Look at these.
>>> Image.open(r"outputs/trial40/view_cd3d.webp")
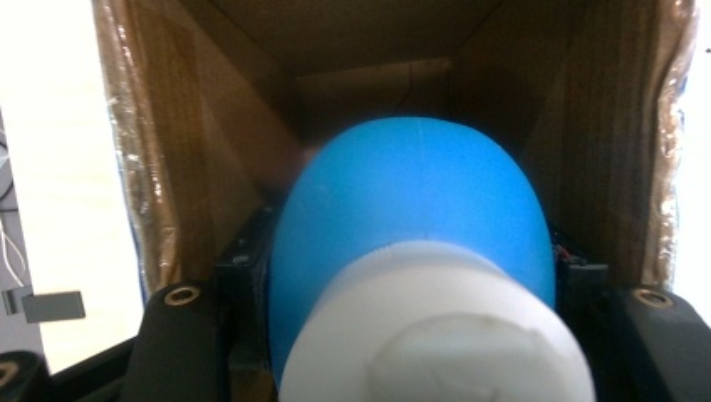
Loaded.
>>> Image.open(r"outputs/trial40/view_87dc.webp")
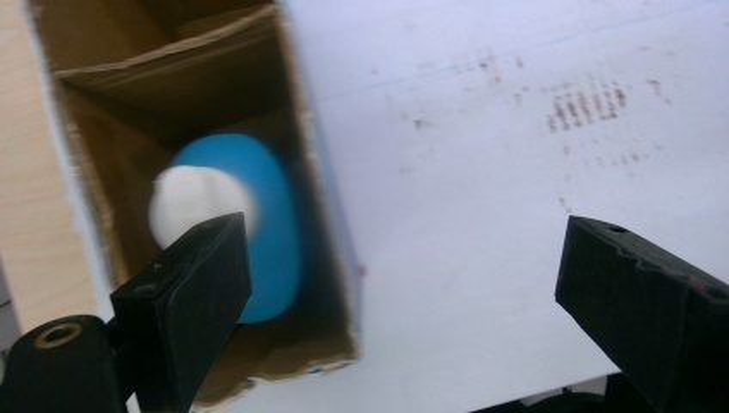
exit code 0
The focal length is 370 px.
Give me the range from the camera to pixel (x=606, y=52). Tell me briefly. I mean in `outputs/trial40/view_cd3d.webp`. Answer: Roughly 7.7 centimeters from the viewpoint.
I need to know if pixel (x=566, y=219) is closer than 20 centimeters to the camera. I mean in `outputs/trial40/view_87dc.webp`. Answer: no
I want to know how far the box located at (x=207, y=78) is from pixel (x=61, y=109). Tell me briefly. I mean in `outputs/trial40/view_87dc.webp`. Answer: About 6.6 centimeters apart.
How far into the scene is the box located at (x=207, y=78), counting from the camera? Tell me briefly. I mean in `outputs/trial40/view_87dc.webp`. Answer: Maybe 19.5 centimeters.
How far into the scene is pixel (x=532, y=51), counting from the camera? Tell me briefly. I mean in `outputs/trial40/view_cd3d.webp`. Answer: Roughly 10.1 centimeters.
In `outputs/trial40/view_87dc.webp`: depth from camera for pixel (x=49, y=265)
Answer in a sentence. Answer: Pixel (x=49, y=265) sits about 33.3 centimeters away.
